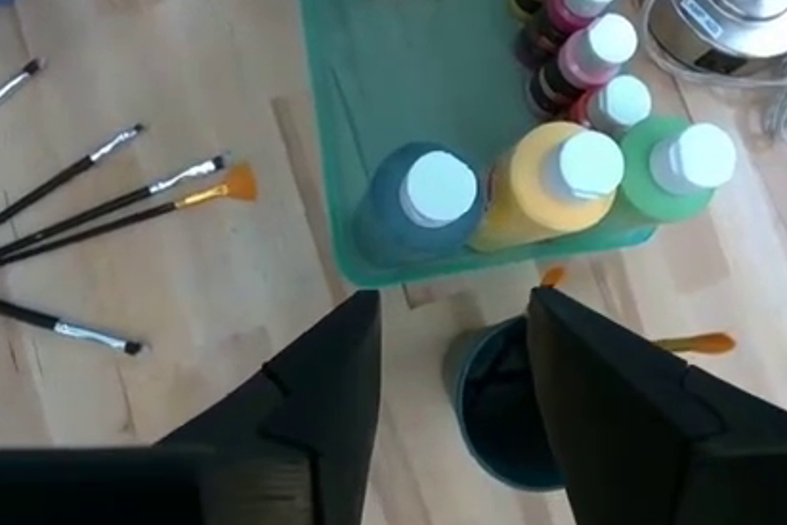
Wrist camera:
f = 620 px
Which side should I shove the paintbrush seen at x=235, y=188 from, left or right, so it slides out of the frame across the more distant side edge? left
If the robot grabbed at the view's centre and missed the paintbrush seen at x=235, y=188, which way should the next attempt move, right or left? left
